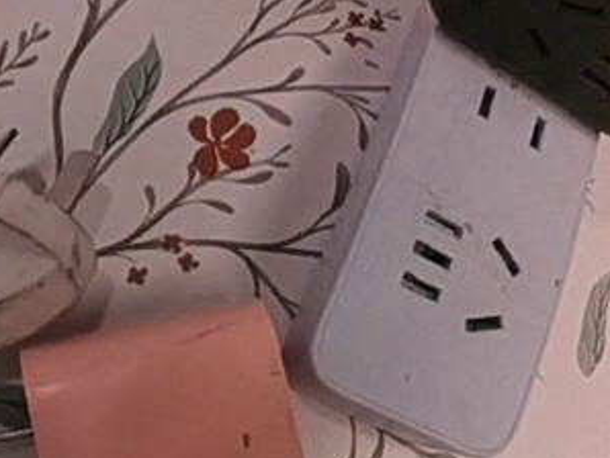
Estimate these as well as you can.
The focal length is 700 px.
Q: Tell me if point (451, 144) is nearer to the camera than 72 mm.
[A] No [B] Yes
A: A
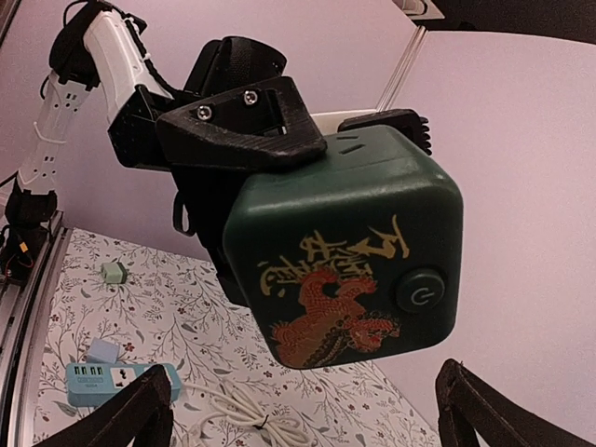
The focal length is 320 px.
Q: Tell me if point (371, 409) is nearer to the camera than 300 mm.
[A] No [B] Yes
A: A
